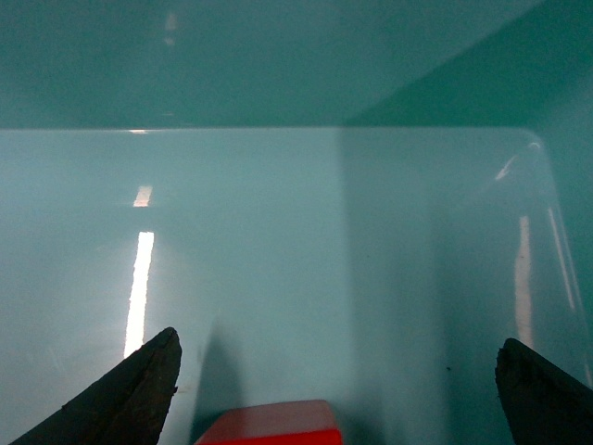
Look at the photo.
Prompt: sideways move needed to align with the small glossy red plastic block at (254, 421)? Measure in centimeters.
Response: Left by 2.1 cm

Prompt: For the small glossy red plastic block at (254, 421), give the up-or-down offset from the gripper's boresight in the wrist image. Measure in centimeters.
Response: Down by 2.1 cm

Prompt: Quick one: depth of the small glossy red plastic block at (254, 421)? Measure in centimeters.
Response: About 9.7 cm

